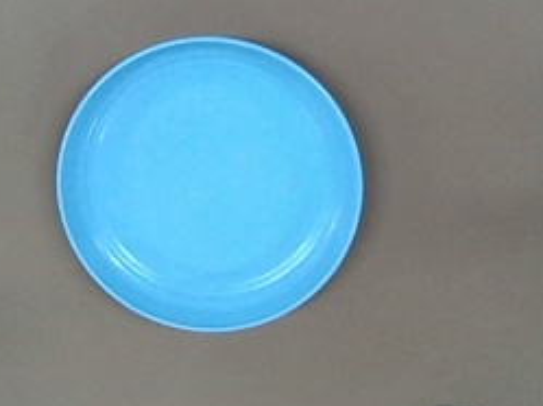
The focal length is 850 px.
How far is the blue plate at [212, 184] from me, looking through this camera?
Its depth is about 56.4 cm.

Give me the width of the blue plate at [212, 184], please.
About 20.0 cm, judging by the image.

